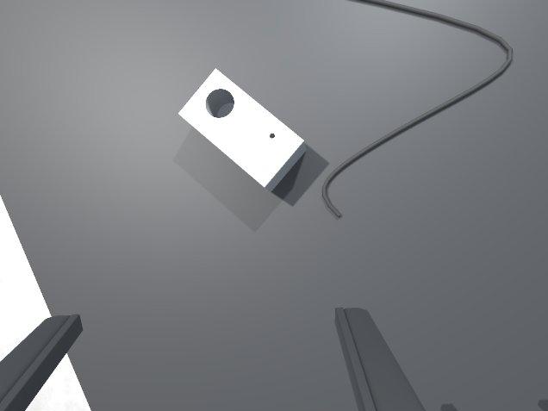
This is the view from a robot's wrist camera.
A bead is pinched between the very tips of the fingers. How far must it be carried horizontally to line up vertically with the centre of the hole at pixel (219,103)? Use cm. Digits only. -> 15.8
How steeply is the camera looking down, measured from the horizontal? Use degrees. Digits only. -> 82
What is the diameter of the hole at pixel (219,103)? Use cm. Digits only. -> 2.8
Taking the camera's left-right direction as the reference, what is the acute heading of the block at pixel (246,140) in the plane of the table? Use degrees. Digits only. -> 41
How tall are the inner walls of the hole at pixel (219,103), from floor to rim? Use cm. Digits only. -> 4.1
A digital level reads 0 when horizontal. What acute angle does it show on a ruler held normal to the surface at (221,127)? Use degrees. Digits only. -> 90
